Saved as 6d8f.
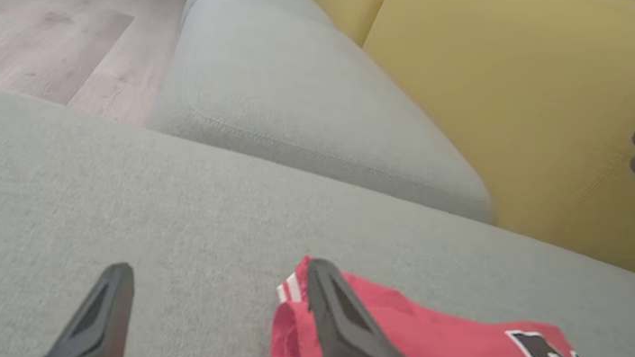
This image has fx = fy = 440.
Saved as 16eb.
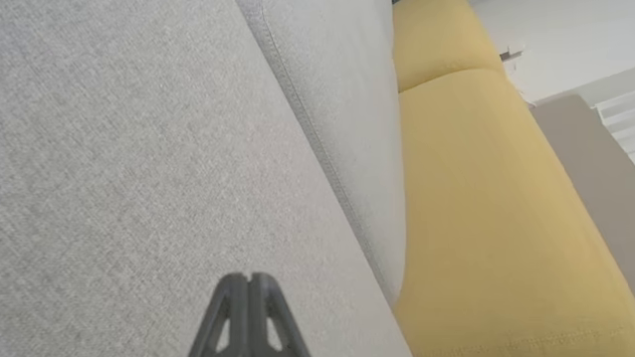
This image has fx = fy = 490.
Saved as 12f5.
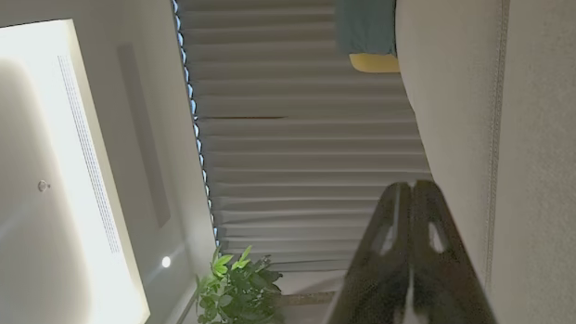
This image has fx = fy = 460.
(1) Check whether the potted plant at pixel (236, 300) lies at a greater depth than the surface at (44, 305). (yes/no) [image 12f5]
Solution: Yes.
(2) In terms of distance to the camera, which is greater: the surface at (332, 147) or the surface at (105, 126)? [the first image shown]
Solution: surface at (332, 147)
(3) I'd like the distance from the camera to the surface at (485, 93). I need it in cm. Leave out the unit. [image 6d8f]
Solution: 98.3
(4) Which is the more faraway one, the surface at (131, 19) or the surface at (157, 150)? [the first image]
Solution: surface at (131, 19)
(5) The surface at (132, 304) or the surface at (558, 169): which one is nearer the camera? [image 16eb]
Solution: surface at (132, 304)
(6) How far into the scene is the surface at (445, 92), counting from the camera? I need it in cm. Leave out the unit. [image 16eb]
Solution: 158.4
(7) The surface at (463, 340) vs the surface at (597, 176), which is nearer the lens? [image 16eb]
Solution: surface at (463, 340)
